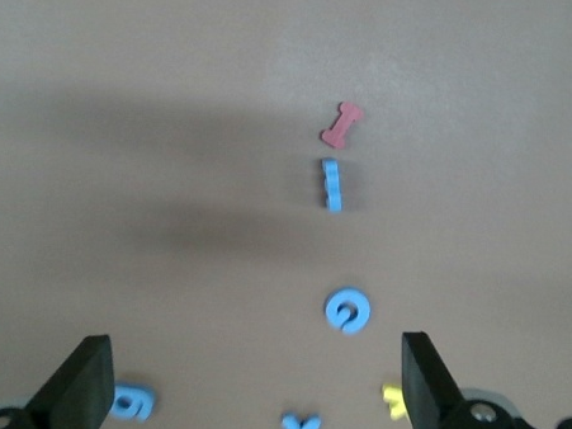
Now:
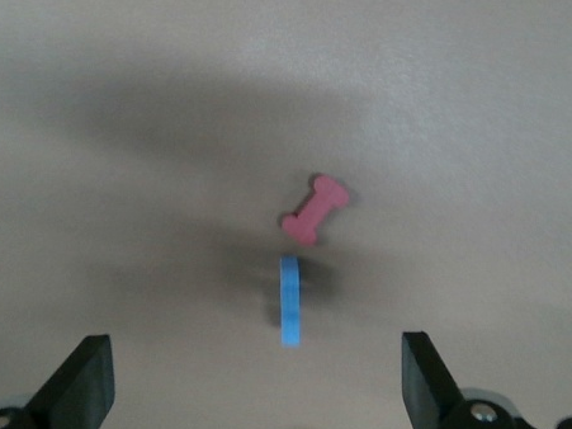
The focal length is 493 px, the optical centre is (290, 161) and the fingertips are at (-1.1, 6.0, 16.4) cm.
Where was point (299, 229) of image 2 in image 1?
[333, 136]
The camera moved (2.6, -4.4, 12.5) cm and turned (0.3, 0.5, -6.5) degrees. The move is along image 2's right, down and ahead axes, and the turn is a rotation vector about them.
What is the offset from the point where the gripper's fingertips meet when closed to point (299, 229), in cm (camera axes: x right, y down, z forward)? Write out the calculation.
Match in image 1: (333, 136)
Lens distortion: small
With the camera's turn undone = (333, 136) rotated by (-0.3, -0.5, 6.5) degrees = (331, 143)
Parallax in y = 143 - 229 = -86 px
Pixels from centre = 143 - 161 = -18 px
Depth = (focal length · move down - pixels from centre · move ahead) / parallax = (493 · (-4.4) - (-18) · 12.5) / (-86) = (-2169.2 - (-225)) / (-86) = -1944.2 / (-86) = 22.6 cm
Right of the camera = (x - centre x) · depth / focal length = (299 - 290) · 22.6 / 493 = 0.4 cm
Down from the camera = (y - centre y) · depth / focal length = (229 - 161) · 22.6 / 493 = 3.1 cm
Offset = (right, down, depth) - fingertips = (0.4, 3.1, 22.6) - (-1.1, 6.0, 16.4) = (1.5, -2.9, 6.2) cm
Between the fingers? no
